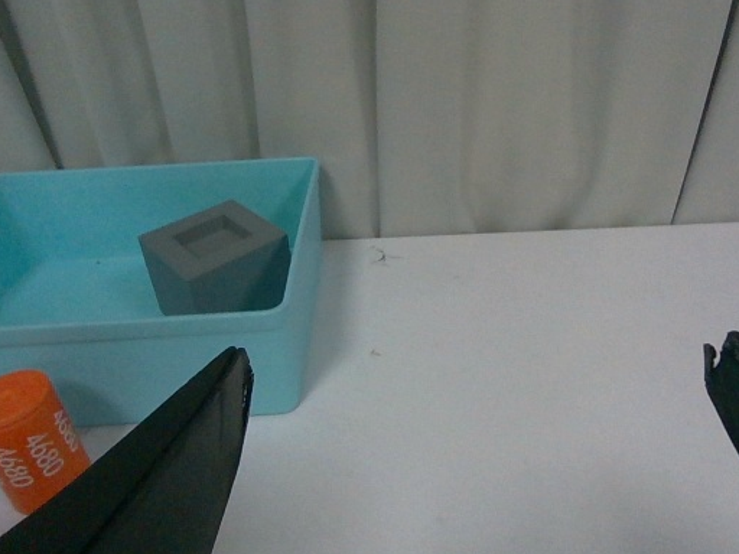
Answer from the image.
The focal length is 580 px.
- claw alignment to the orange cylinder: left by 23.2 centimetres; down by 18.5 centimetres
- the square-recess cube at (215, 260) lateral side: left
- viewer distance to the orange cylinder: 31.9 centimetres
